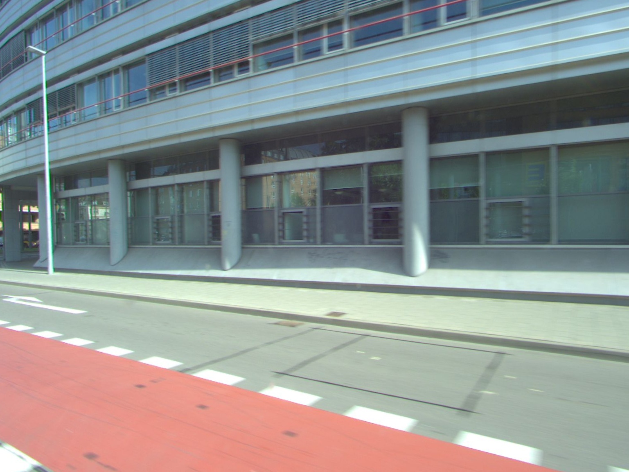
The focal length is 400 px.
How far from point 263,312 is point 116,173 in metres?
10.8

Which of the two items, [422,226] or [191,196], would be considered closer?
[422,226]

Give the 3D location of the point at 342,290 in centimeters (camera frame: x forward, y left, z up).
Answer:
(1032, -74, -136)

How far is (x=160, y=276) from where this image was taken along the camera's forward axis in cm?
1418

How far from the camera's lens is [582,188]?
346 inches

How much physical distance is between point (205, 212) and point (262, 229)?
8.37ft

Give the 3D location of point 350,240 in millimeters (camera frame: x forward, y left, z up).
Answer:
(11353, -1035, -114)

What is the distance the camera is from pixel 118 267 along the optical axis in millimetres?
15555

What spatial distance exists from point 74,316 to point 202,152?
7472 millimetres

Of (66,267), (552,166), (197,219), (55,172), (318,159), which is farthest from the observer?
(55,172)

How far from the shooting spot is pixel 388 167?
11.1 meters

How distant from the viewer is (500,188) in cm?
959

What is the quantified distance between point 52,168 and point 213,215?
8893 millimetres

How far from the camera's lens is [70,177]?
19.5 meters

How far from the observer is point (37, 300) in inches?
414

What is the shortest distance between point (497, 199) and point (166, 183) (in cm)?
1138

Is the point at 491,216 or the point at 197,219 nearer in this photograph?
the point at 491,216

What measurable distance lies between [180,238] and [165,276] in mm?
1583

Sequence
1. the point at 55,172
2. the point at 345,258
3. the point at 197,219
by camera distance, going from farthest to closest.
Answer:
the point at 55,172 > the point at 197,219 > the point at 345,258

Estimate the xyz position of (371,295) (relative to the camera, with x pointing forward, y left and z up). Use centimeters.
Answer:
(949, -137, -136)

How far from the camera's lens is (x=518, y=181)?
30.8 ft

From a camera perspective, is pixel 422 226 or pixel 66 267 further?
pixel 66 267

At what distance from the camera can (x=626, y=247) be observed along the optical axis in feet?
26.4
